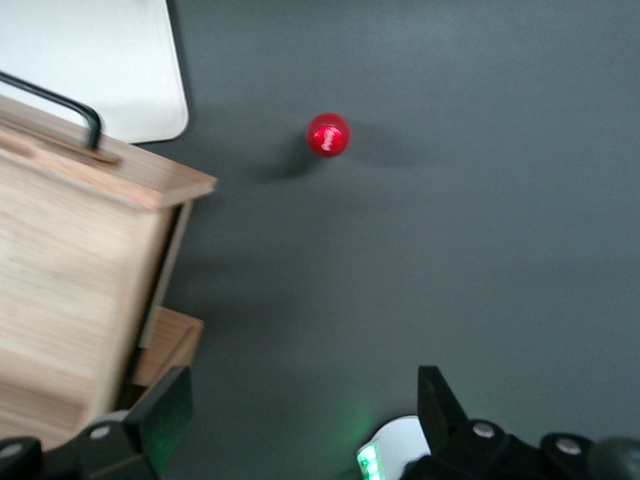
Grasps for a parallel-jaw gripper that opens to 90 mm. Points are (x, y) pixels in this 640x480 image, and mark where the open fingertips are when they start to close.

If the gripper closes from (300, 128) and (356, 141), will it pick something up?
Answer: Yes

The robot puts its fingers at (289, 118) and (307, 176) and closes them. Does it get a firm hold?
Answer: No

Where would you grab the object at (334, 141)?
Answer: [[326, 166], [329, 113]]

